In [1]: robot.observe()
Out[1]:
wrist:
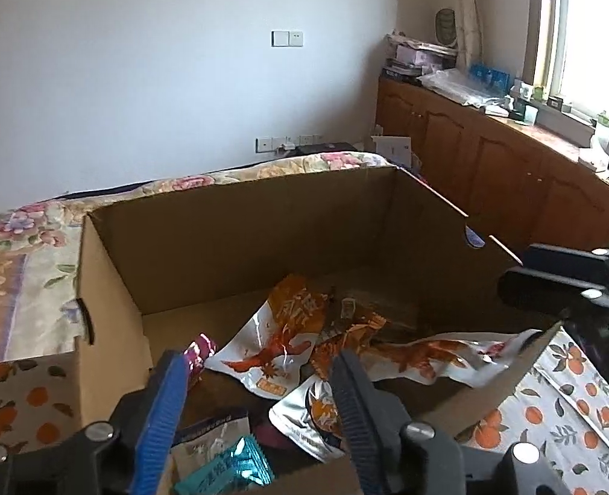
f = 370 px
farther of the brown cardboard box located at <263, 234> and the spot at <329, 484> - the brown cardboard box located at <263, 234>
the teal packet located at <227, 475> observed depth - 18.3 cm
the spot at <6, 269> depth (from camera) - 67.3 cm
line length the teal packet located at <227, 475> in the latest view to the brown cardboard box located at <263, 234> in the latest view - 21.6 cm
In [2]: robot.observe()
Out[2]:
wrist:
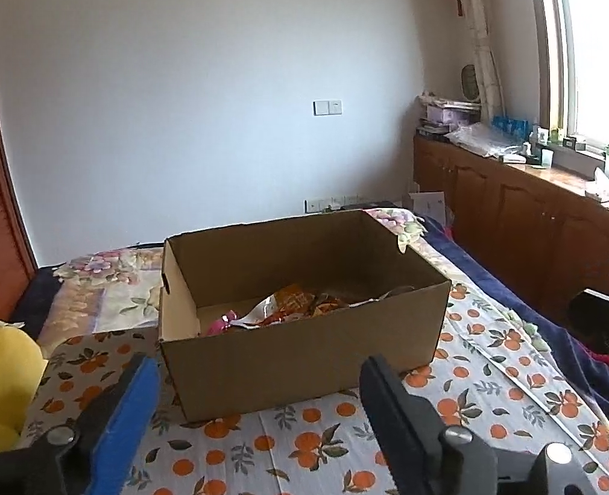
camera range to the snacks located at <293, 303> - 52.2 cm
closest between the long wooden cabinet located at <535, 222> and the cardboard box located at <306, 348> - the cardboard box
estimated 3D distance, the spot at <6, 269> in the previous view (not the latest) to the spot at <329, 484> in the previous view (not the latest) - 88.9 cm
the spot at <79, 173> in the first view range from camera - 163.5 cm
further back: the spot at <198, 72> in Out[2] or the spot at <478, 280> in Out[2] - the spot at <198, 72> in Out[2]
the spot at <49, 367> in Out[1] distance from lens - 26.4 cm
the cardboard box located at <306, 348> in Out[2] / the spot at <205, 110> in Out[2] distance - 183.3 cm
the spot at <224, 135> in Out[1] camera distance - 187.9 cm
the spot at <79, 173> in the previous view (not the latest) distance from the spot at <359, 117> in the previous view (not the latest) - 161.3 cm
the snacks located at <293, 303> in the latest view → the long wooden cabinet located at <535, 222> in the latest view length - 138.9 cm
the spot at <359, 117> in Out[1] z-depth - 213.3 cm
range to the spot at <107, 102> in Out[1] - 151.3 cm
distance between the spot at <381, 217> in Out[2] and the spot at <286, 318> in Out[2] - 108.8 cm
